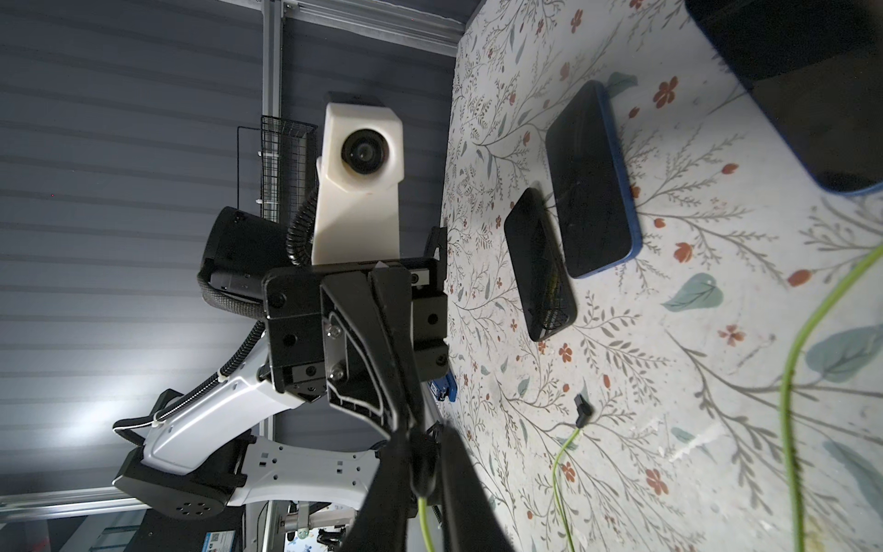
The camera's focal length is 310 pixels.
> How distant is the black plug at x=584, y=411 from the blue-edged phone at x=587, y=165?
Around 7 in, point to point.
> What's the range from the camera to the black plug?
10 in, roughly.
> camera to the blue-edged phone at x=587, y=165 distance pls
I'd say 10 in.
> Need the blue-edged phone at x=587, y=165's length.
Roughly 6 in.
